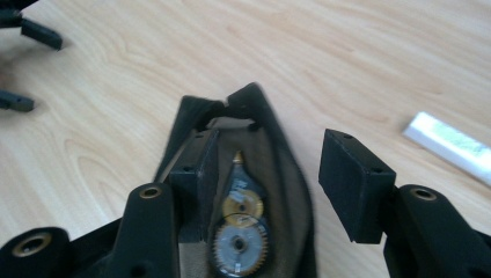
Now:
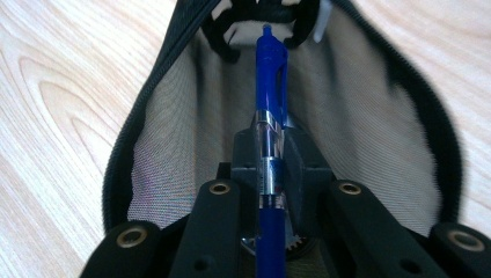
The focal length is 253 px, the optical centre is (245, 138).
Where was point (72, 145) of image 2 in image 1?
[99, 202]
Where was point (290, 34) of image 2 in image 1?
[250, 123]
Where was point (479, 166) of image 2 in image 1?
hidden
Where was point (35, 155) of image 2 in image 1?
[72, 210]
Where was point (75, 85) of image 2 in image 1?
[104, 159]
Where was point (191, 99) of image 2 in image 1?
hidden
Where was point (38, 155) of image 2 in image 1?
[75, 210]
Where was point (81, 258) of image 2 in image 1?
out of view
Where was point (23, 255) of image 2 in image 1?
out of view
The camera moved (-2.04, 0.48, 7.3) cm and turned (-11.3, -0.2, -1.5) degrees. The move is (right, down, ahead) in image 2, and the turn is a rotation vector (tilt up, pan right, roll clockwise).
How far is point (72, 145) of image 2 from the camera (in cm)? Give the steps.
In image 1: (99, 202)
Lens distortion: small
With the camera's turn undone = (99, 202) rotated by (11.3, 0.2, 1.5) degrees = (103, 147)
Parallax in x = 103 - 72 = 31 px
Pixels from centre = 103 - 245 = -142 px
Depth = (focal length × move right - pixels from centre × move ahead) / parallax = (253 × (-2.04) - (-142) × 7.3) / 31 = (-516.12 - (-1036.6)) / 31 = 520.48 / 31 = 16.8 cm
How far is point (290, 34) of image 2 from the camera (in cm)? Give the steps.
In image 1: (250, 123)
Lens distortion: small
With the camera's turn undone = (250, 123) rotated by (11.3, 0.2, 1.5) degrees = (252, 72)
Parallax in x = 252 - 290 = -38 px
Pixels from centre = 252 - 245 = 7 px
Depth = (focal length × move right - pixels from centre × move ahead) / parallax = (253 × (-2.04) - 7 × 7.3) / (-38) = (-516.12 - 51.1) / (-38) = -567.22 / (-38) = 14.9 cm
